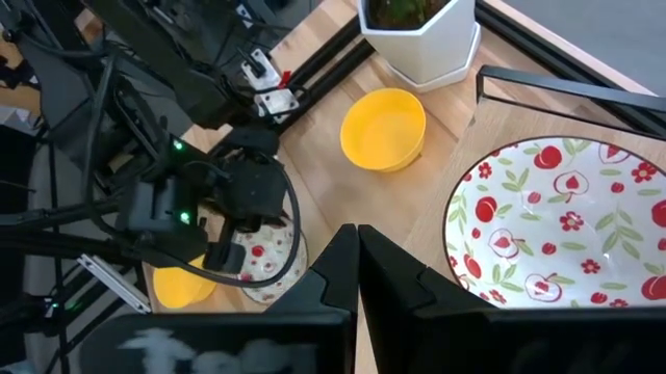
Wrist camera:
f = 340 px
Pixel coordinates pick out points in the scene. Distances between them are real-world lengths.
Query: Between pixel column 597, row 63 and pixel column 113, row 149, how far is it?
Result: 20.5 inches
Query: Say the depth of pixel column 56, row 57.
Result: 11.1 inches
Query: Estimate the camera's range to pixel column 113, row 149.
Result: 11.2 inches
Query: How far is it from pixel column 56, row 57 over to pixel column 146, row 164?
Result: 4.5 inches
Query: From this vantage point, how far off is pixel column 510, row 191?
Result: 8.9 inches
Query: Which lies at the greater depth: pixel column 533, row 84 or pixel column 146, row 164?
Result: pixel column 146, row 164
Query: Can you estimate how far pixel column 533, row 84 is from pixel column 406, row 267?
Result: 9.3 inches
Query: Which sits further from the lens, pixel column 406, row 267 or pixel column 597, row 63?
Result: pixel column 597, row 63
